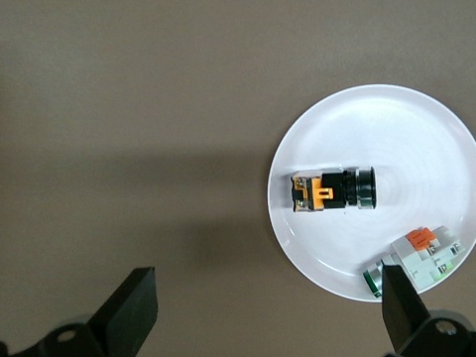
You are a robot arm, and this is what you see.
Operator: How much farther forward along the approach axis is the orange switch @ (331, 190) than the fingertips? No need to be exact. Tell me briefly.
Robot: Looks like 5 in.
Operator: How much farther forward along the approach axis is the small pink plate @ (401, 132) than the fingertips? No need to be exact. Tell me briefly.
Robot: Looks like 7 in.
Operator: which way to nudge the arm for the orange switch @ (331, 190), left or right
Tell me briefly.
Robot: Right.
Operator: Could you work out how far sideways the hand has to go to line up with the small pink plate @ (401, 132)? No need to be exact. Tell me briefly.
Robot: About 4 in right.
